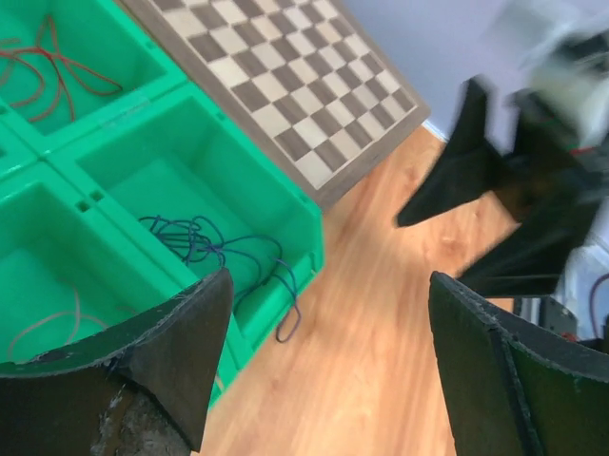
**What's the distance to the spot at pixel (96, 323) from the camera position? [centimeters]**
Somewhere near 29.5 centimeters.

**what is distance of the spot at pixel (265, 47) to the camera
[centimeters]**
Its depth is about 44.2 centimeters.

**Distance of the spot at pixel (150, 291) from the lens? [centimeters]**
The depth is 25.8 centimeters.

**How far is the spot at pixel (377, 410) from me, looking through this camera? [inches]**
Looks like 14.7 inches.

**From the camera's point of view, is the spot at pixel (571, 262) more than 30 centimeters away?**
No.

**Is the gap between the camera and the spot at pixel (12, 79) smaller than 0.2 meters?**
No.

